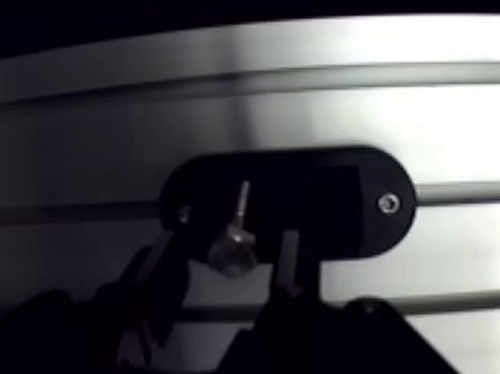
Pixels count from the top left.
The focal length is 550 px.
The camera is 22cm above the table.
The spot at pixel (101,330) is 11cm above the table.
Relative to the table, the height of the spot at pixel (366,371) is 11cm.
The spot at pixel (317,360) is 10cm above the table.
